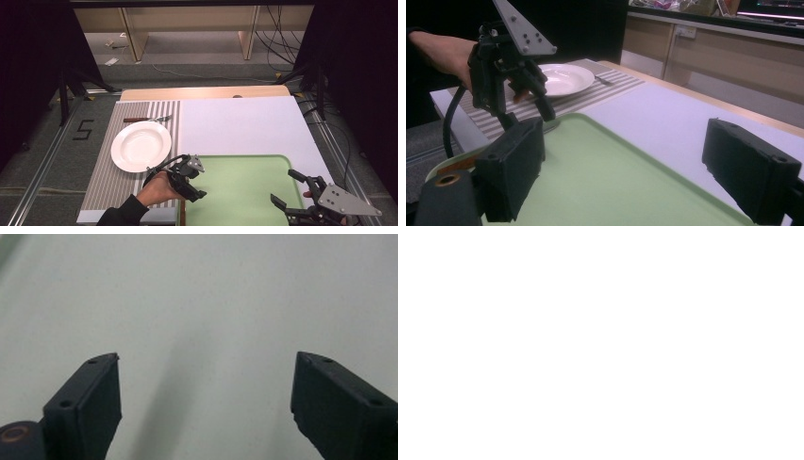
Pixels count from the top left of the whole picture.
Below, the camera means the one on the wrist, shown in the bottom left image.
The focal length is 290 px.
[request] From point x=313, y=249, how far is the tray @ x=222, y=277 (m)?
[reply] Estimated: 0.065 m.
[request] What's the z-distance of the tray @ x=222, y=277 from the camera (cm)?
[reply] Approximately 18.1 cm.
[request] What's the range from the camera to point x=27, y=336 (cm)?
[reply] Estimated at 15.5 cm.
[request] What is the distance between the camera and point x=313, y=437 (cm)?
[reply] Somewhere near 9.2 cm.
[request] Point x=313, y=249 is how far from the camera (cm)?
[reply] Its depth is about 19.5 cm.
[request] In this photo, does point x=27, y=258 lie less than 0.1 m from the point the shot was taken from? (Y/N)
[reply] N.
